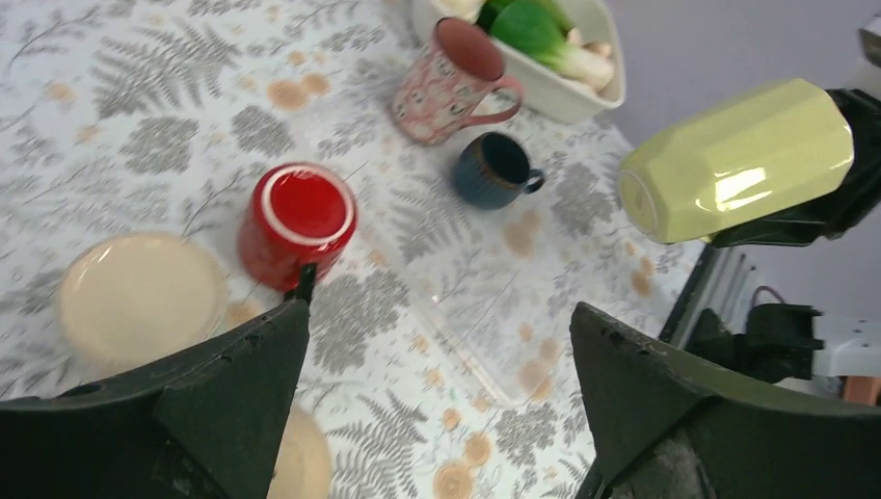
Operator: To separate the red mug at 301,213 from the gripper, is it good advice to move the red mug at 301,213 toward the camera image's left?
Robot: Yes
Operator: If the image were flipped so that up becomes down, which side of the patterned mug at 457,72 would the red mug at 301,213 be on, left or right?
Robot: Left
